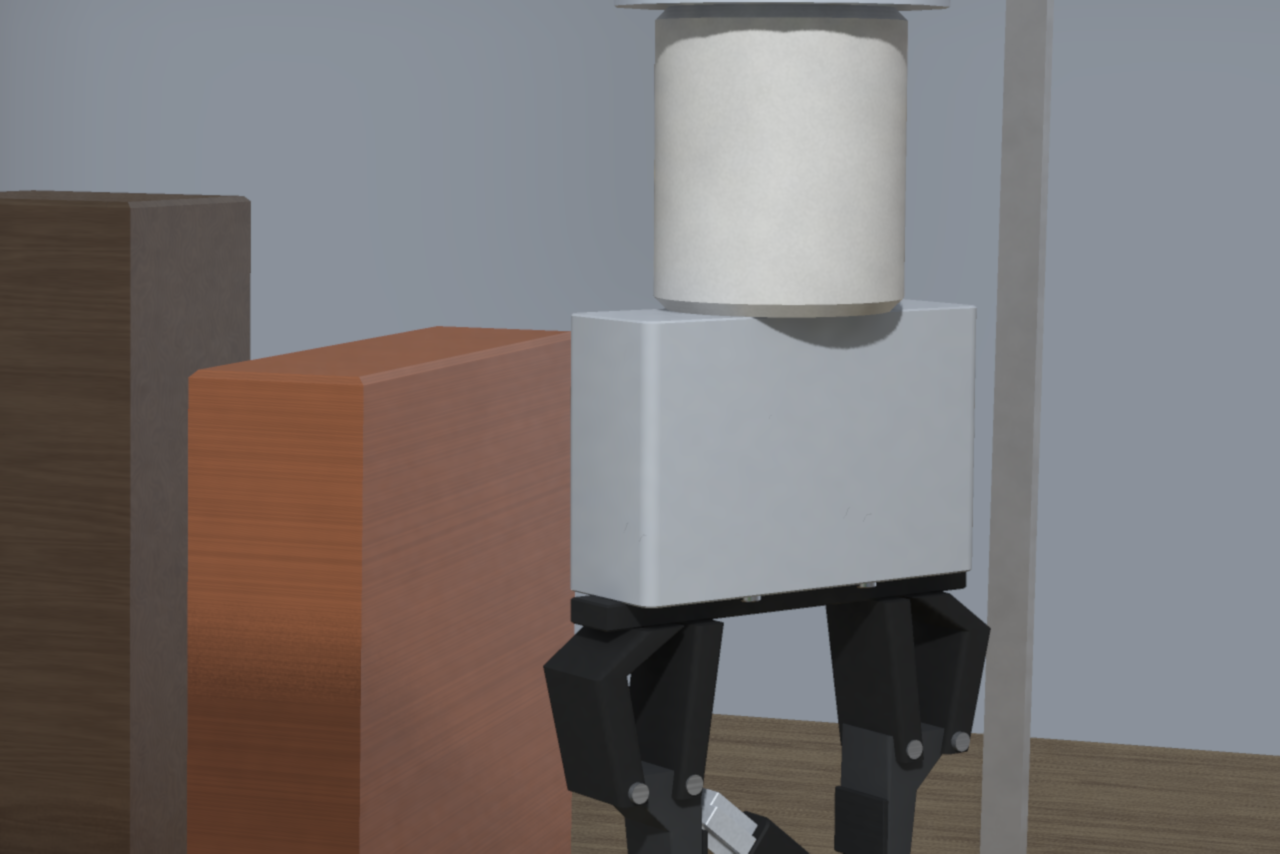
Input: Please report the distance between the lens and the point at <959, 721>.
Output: 0.72 metres
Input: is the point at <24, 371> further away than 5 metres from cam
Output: No
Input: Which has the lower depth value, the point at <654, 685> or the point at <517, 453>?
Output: The point at <654, 685>
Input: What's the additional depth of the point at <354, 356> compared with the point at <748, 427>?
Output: 1.02 metres
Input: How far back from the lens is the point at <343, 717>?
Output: 1.58 metres
